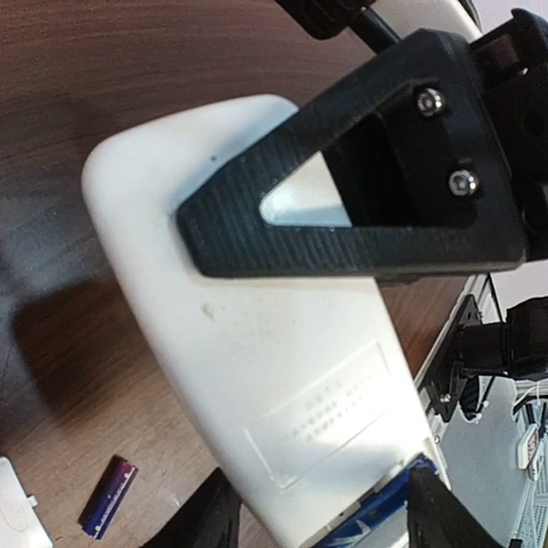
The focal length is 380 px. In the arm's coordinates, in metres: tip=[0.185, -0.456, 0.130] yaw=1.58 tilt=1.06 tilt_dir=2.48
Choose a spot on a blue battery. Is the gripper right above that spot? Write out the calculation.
Blue battery: pixel (376, 507)
Spot straight below the gripper: (323, 485)
Error right in the picture ≈ 0.009 m
Error up in the picture ≈ -0.006 m
Picture right, in the arm's axes = (cos(yaw), sin(yaw)) = (cos(1.58), sin(1.58)) = (-0.009, 1.000)
Picture up, in the arm's axes = (-sin(yaw), cos(yaw)) = (-1.000, -0.009)
Move = error right * picture right + error up * picture up = 0.009 * (-0.009, 1.000) + (-0.006) * (-1.000, -0.009) = (0.006, 0.009) m
Goal = tip + move = (0.185, -0.456) + (0.006, 0.009) = (0.191, -0.447) m
Length of the move = sqrt(0.006^2 + 0.009^2) = 0.011 m
Lined up (within 0.02 m)? 0.011 < 0.02, so yes
